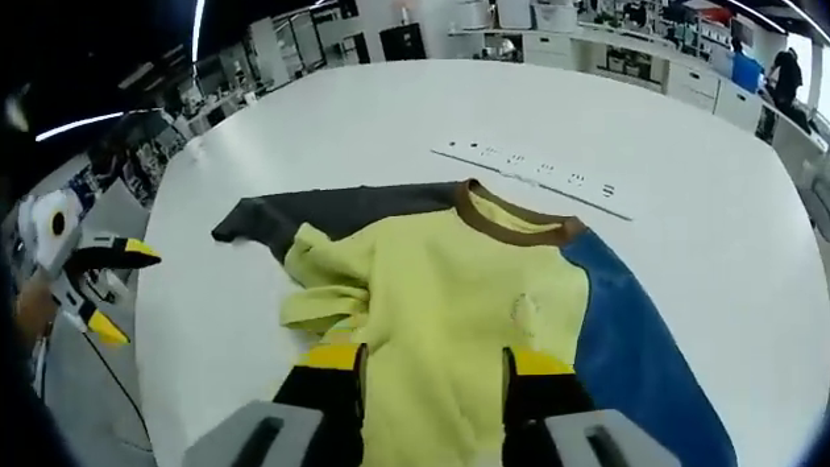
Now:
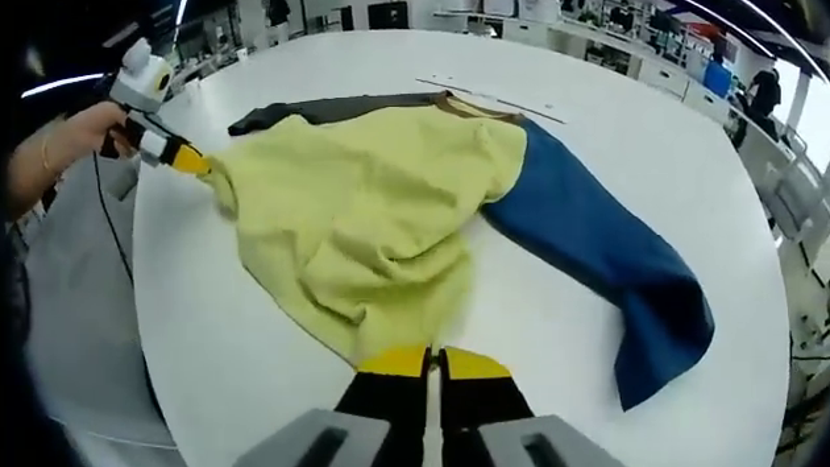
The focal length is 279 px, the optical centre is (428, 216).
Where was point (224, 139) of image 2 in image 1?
[209, 245]
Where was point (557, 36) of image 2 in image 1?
[580, 45]
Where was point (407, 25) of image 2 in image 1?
[423, 49]
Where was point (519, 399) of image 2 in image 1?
on the gripper
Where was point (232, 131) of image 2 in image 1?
[216, 236]
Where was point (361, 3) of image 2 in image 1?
[373, 29]
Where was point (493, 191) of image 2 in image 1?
hidden
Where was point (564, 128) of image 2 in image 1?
[632, 232]
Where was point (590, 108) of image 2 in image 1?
[655, 177]
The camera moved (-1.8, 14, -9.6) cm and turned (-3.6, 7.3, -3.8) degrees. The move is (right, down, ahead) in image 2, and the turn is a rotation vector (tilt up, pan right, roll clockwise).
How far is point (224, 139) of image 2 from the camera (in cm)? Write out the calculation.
Match in image 1: (209, 245)
Lens distortion: too large to triangulate
Estimated depth ~ 39.3 cm
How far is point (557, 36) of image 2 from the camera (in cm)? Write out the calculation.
Match in image 1: (580, 45)
Lens distortion: too large to triangulate
Estimated depth ~ 185.1 cm
